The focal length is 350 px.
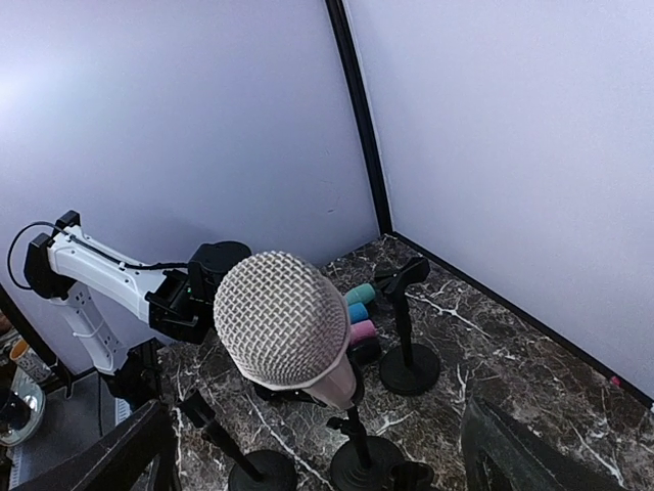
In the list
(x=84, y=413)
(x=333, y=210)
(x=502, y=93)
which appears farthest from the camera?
(x=333, y=210)

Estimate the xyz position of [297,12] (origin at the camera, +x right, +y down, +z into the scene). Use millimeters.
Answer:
(-46, -542, 691)

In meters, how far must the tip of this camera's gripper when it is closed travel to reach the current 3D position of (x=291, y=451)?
0.50

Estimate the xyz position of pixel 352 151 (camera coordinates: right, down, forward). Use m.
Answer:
(0.091, -0.249, 0.904)

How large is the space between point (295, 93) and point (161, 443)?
80.7 cm

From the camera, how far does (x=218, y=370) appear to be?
0.70m

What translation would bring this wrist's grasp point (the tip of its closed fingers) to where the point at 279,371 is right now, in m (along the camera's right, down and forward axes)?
(-0.014, -0.008, 0.023)

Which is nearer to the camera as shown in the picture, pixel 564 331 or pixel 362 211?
pixel 564 331

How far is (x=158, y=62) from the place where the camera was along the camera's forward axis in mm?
614

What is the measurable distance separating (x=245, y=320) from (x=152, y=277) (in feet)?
1.16

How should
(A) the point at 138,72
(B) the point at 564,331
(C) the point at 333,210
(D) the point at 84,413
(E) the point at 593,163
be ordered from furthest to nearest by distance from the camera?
1. (C) the point at 333,210
2. (D) the point at 84,413
3. (A) the point at 138,72
4. (B) the point at 564,331
5. (E) the point at 593,163

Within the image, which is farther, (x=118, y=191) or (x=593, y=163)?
(x=118, y=191)

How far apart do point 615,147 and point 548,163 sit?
4.89 inches

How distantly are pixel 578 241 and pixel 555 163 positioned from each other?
0.13 meters

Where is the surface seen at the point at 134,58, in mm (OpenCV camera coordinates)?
(-380, -388, 586)

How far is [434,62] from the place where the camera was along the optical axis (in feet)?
1.85

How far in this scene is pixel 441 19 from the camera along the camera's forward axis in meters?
0.49

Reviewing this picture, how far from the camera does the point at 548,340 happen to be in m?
0.54

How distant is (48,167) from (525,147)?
0.92 meters

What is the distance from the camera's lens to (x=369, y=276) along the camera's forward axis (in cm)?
84.8

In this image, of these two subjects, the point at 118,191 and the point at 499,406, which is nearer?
the point at 499,406

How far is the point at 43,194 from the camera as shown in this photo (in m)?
0.60

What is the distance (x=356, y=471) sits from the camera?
44.2 centimetres

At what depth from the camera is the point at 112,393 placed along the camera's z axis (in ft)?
1.89

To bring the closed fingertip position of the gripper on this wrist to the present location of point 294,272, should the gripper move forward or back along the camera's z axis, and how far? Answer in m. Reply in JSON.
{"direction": "forward", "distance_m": 0.026}

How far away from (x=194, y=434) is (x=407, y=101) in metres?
0.80

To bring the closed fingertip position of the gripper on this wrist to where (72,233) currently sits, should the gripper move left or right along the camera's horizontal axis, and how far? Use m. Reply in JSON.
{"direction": "left", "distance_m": 0.344}
